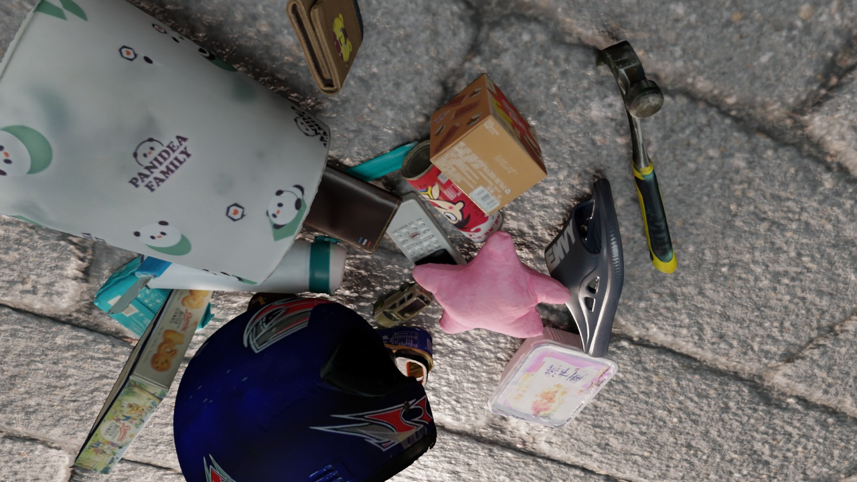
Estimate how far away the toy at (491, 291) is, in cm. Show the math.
Edge pixels: (418, 284), (563, 285)
Physical span parallel to the image plane ≈ 18.0 cm
Apparent span = √((563 − 418)² + (285 − 284)²) = 145 px
Focal length ≈ 610 px
Depth = focal length × physical span ÷ apparent span = 610 × 18.0 ÷ 145 = 75.7 cm
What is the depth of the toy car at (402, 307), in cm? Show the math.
Edge pixels: (375, 322), (426, 290)
Physical span parallel to the image plane ≈ 8.2 cm
Apparent span = √((426 − 375)² + (322 − 290)²) = 60 px
Depth = focal length × physical span ÷ apparent span = 610 × 8.2 ÷ 60 = 83.4 cm
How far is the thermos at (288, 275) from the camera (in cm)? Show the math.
Edge pixels: (152, 278), (341, 282)
Physical span parallel to the image plane ≈ 22.2 cm
Apparent span = √((341 − 152)² + (282 − 278)²) = 189 px
Depth = focal length × physical span ÷ apparent span = 610 × 22.2 ÷ 189 = 71.7 cm
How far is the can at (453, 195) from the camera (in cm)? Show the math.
Edge pixels: (408, 152), (491, 234)
Physical span parallel to the image plane ≈ 13.2 cm
Apparent span = √((491 − 408)² + (234 − 152)²) = 117 px
Depth = focal length × physical span ÷ apparent span = 610 × 13.2 ÷ 117 = 68.8 cm
